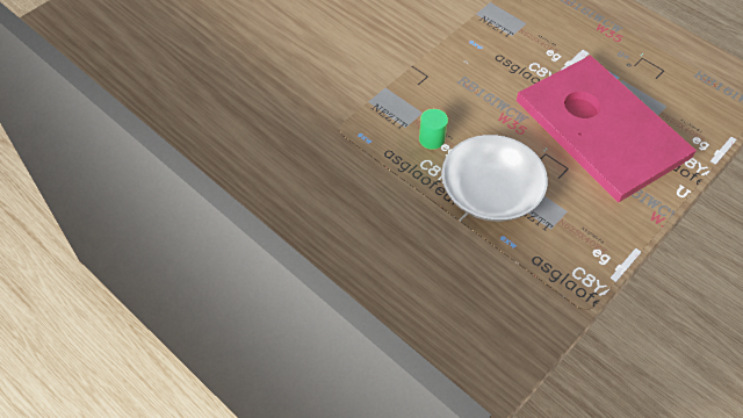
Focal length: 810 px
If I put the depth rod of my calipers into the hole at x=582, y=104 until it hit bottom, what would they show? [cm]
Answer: 1.6
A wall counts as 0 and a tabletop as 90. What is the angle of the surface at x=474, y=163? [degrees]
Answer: 53
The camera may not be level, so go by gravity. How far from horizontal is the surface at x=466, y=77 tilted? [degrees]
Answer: 0
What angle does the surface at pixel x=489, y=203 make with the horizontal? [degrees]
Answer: 0
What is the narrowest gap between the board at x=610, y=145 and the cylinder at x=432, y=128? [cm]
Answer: 12.5
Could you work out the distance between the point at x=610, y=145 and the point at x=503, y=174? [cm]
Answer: 15.2
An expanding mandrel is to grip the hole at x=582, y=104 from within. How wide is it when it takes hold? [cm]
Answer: 5.0
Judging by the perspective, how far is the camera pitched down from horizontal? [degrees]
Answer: 56
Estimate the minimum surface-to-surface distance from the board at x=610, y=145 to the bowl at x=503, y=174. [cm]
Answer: 6.5
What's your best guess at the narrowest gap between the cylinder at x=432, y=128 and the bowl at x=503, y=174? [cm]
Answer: 3.1
